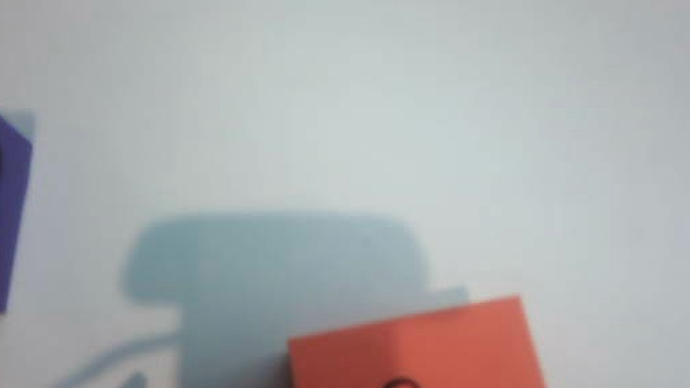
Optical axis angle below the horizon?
71 degrees
